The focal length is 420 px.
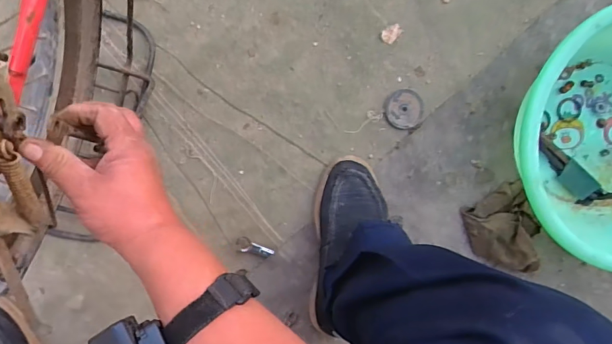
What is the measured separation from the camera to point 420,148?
638 millimetres

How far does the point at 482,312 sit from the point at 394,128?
42.0cm

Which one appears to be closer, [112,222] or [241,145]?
[112,222]

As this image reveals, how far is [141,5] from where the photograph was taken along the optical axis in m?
0.593

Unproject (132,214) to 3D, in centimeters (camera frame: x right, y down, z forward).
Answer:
(-13.1, 3.2, 32.0)

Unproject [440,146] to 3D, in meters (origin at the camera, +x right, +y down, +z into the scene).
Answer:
(0.205, -0.040, 0.646)

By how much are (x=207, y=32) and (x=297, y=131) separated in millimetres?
192

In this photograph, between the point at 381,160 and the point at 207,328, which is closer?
the point at 207,328

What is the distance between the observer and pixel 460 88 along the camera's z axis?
2.083ft

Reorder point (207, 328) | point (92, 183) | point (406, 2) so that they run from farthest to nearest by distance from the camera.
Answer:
point (406, 2) → point (92, 183) → point (207, 328)

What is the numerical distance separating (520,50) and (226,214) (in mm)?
503

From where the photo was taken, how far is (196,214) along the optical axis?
0.639 meters

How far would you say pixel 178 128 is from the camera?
625 millimetres

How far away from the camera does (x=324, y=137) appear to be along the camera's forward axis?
0.646m

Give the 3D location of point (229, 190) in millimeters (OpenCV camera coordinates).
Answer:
(-115, 28, 638)

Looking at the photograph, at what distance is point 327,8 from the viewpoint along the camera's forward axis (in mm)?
611

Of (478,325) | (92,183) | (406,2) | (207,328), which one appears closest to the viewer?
(478,325)

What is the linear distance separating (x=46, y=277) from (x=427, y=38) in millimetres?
668

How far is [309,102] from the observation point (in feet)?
2.068

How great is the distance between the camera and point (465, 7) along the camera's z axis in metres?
0.616

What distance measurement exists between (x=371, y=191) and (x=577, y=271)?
0.393 m

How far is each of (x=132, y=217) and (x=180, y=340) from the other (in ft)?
0.320
